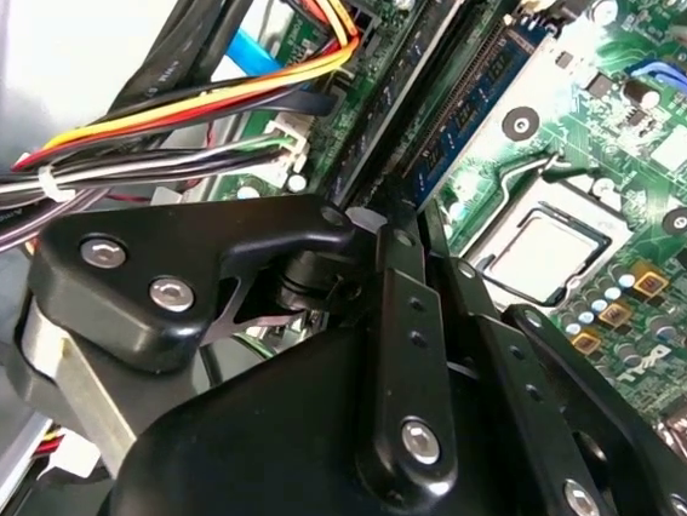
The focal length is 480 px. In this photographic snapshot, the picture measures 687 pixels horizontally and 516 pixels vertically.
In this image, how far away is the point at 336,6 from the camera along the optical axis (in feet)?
0.35

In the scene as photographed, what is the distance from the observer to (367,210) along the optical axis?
14.3 cm

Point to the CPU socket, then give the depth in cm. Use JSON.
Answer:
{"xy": [543, 244], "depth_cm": 17.6}

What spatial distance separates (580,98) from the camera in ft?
0.49

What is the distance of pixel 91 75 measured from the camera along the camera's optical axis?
0.569ft

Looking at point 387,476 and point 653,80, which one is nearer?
point 387,476

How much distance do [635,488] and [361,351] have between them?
0.181 feet

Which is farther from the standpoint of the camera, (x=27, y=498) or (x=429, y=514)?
(x=27, y=498)

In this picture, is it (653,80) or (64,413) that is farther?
(653,80)

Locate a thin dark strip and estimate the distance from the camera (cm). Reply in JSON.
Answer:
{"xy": [398, 93], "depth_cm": 13.2}

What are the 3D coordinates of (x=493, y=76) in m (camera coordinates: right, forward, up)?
(0.043, 0.136, 0.052)

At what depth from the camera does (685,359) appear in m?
0.21

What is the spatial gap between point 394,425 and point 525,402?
29mm

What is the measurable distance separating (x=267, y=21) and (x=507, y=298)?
5.29 inches

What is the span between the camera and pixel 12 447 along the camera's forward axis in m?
0.13

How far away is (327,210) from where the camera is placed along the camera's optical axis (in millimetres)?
122

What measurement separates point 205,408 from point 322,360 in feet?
0.07

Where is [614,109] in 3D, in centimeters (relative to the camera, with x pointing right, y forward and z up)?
(8.8, 15.1, 4.8)

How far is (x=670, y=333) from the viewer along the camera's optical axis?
0.666ft
